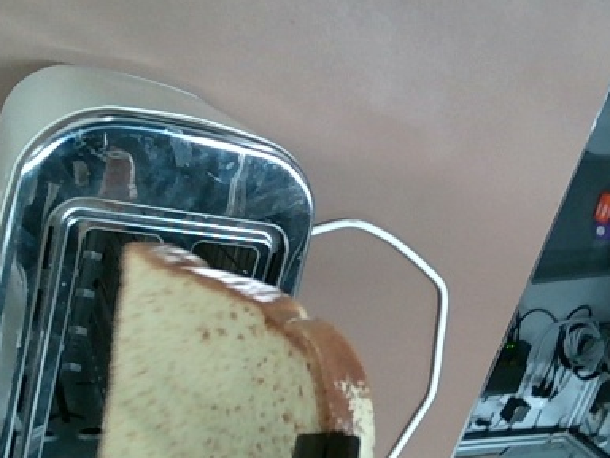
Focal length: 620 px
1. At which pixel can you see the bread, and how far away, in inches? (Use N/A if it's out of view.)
(200,396), 7.9 inches
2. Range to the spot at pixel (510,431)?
80.2 inches.
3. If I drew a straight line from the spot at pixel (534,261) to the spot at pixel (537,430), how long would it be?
65.1 inches.
